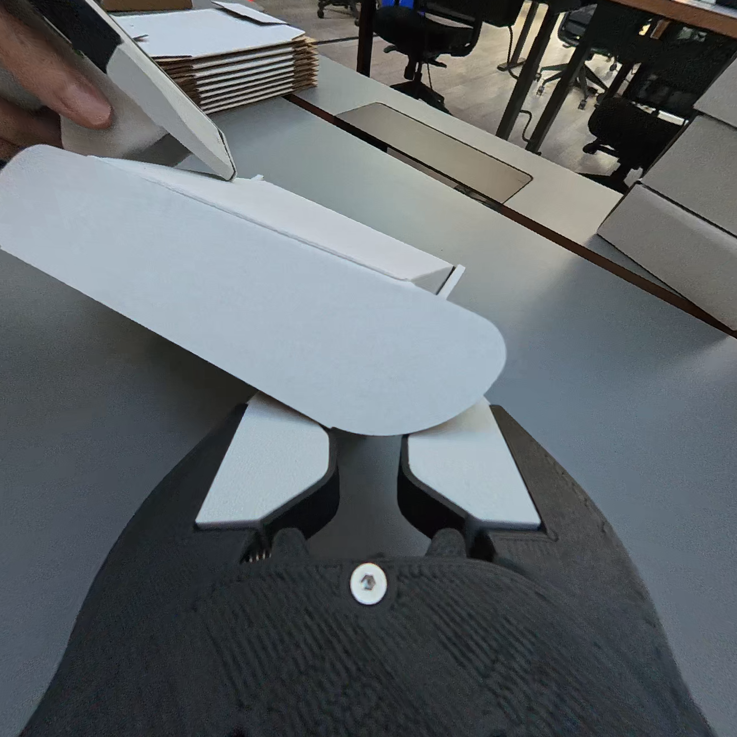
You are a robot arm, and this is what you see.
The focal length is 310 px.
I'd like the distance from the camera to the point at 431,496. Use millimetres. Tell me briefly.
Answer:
From the viewpoint of this photo, the point at 431,496 is 68 mm away.
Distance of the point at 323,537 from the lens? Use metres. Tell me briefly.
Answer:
Measured from the camera, the point at 323,537 is 0.151 m away.
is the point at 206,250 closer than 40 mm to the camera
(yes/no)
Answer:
no
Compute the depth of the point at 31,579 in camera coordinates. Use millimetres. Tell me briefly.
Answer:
From the lens, the point at 31,579 is about 129 mm away.
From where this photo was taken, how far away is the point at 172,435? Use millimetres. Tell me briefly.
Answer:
Looking through the camera, the point at 172,435 is about 167 mm away.
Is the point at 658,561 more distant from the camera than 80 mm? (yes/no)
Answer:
yes
